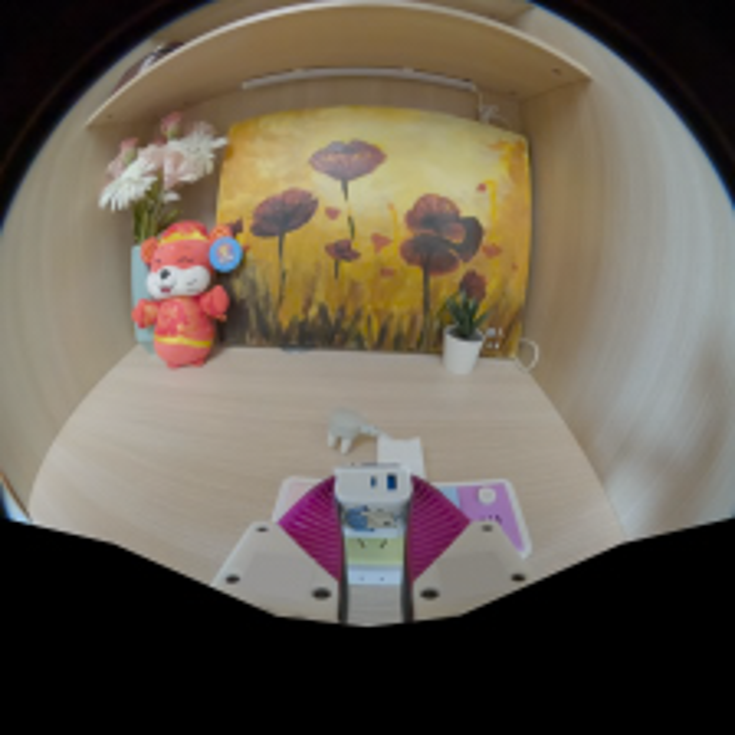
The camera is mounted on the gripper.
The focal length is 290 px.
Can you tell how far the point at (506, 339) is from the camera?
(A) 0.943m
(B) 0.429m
(B) 0.429m

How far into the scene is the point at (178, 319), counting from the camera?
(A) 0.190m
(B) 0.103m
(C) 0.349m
(C) 0.349m

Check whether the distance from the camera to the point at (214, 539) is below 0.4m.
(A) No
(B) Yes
(B) Yes

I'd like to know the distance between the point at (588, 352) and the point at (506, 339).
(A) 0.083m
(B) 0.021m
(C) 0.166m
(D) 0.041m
(C) 0.166m

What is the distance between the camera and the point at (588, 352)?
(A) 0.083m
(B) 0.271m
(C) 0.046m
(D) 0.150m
(B) 0.271m

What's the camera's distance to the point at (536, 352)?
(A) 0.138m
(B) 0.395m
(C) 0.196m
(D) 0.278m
(B) 0.395m

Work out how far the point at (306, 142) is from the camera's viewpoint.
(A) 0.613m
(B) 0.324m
(B) 0.324m

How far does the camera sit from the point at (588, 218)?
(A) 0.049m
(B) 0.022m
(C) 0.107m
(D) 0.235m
(D) 0.235m

